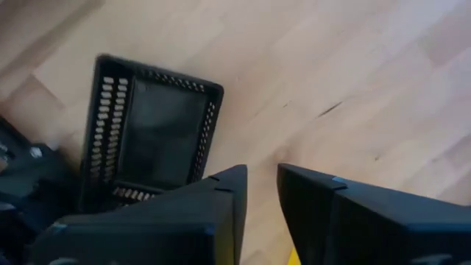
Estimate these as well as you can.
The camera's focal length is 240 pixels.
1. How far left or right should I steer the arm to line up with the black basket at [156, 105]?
left: 4.0 inches
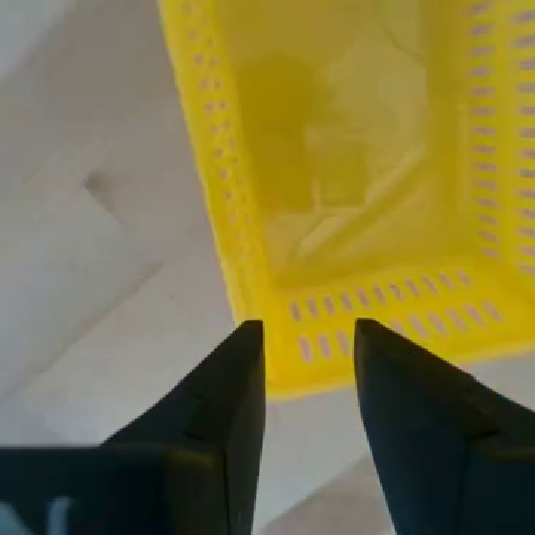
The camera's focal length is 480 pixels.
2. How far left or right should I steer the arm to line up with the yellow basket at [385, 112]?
right: 1.6 inches
